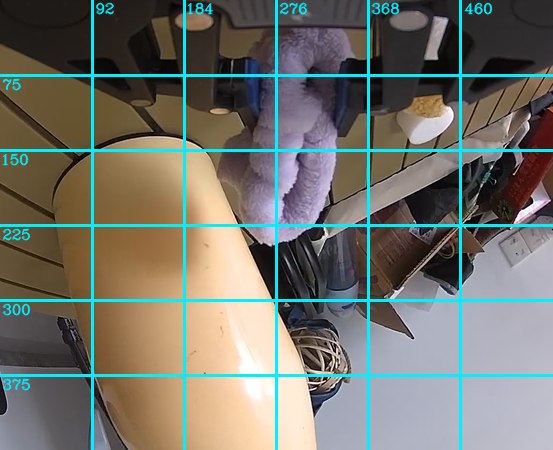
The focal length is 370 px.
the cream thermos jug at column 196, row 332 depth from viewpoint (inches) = 7.4
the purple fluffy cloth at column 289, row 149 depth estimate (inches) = 4.8
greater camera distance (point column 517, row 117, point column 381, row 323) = point column 381, row 323
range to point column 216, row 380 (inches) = 7.1
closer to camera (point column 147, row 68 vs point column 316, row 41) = point column 147, row 68
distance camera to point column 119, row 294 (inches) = 7.6
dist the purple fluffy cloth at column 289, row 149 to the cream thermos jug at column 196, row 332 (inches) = 4.6
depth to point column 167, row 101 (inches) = 8.9
